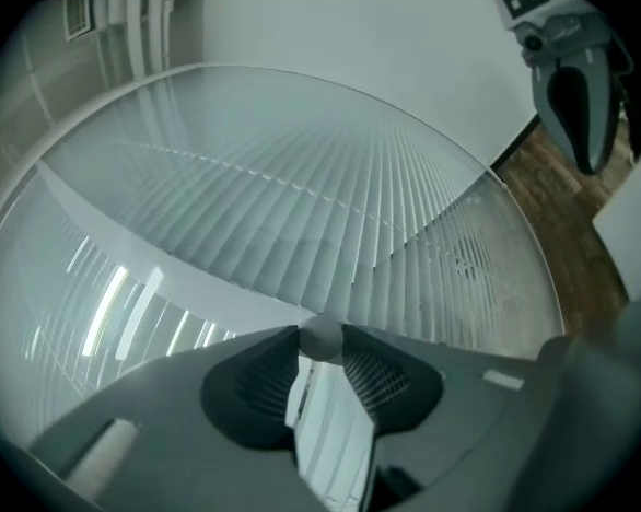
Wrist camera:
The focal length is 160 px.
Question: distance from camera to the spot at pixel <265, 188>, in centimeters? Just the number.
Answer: 19.8

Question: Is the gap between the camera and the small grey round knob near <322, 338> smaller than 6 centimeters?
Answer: Nope

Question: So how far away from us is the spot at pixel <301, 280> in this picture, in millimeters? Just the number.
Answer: 152

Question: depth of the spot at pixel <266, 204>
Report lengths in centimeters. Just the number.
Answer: 18.6

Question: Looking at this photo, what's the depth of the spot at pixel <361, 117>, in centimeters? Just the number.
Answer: 40.6

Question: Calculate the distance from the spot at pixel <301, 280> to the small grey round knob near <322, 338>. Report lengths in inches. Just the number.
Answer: 2.4

